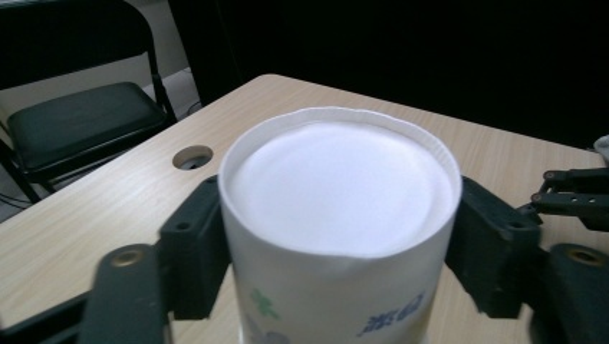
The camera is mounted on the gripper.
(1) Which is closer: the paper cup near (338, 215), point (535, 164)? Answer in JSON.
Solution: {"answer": "paper cup near (338, 215)"}
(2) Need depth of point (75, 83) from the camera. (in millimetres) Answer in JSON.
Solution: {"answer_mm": 1349}
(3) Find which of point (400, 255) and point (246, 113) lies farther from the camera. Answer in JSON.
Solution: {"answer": "point (246, 113)"}
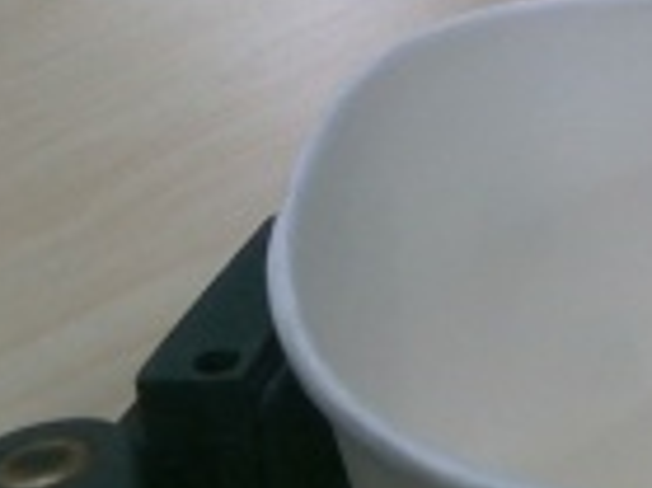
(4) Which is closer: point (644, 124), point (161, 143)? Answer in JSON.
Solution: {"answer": "point (644, 124)"}
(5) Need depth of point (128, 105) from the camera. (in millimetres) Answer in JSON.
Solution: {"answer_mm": 247}
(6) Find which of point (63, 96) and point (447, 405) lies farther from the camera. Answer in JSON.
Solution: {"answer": "point (63, 96)"}
